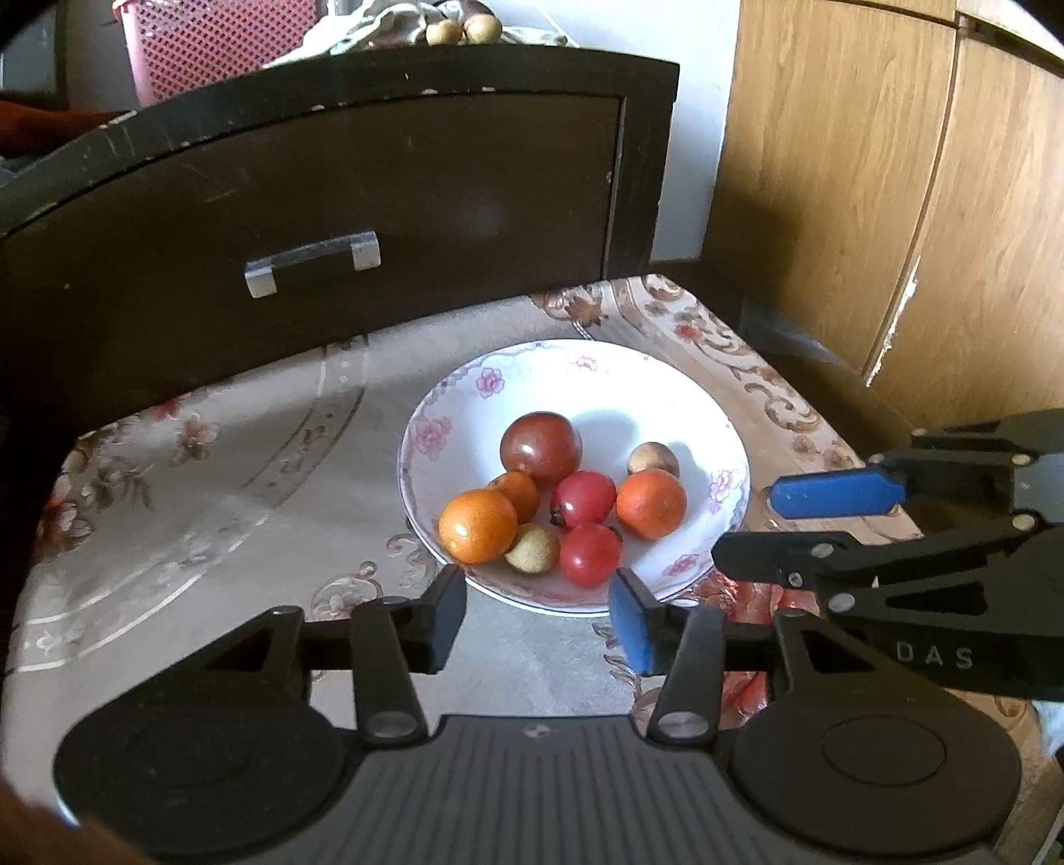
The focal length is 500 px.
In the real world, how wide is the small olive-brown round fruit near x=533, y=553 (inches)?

I'd estimate 0.9 inches.

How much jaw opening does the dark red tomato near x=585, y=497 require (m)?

It measures about 0.031 metres.

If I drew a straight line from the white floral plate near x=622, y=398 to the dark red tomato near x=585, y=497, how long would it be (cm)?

Best guess: 9.6 centimetres.

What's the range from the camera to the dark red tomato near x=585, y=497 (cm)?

Maybe 23.6 centimetres.

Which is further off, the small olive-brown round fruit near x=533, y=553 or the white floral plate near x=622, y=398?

The white floral plate is deeper.

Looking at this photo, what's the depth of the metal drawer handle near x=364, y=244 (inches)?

I'd estimate 11.2 inches.

